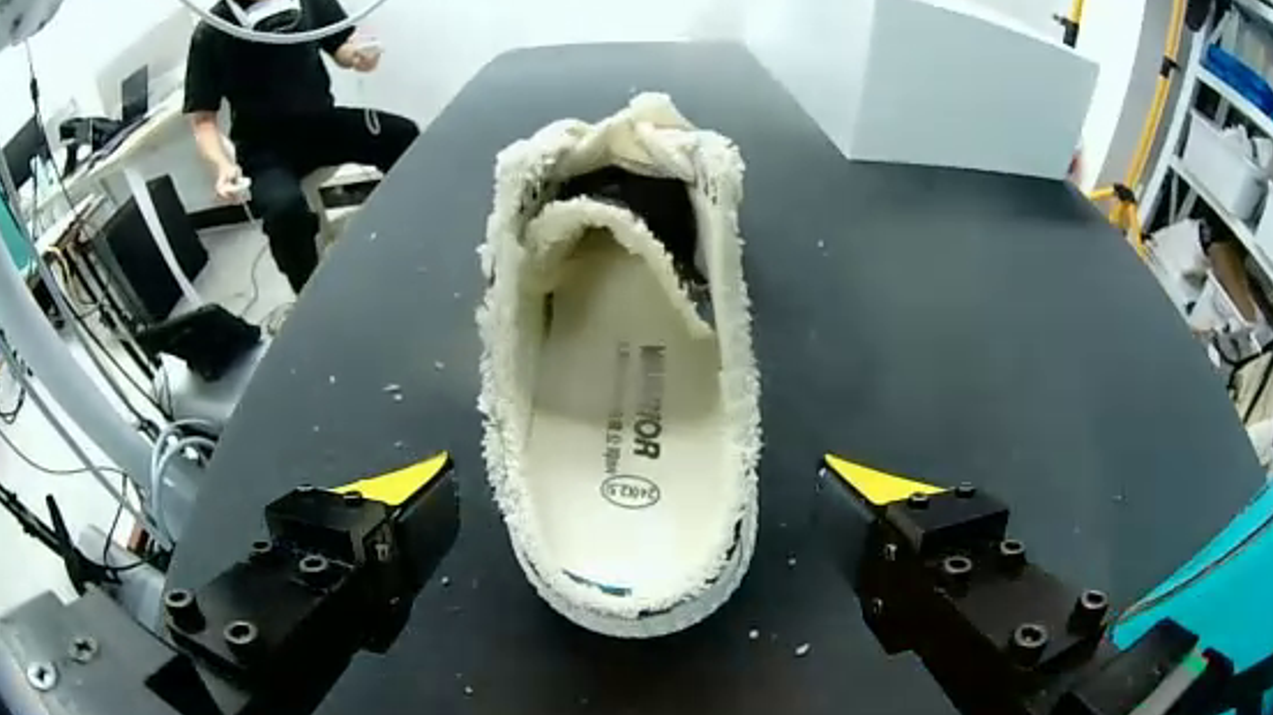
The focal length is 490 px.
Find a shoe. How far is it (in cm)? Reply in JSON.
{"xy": [621, 388], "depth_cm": 16.5}
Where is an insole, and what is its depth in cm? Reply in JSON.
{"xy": [626, 453], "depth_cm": 14.7}
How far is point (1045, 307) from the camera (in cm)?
22.9
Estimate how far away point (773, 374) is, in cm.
20.5
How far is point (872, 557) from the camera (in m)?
0.07
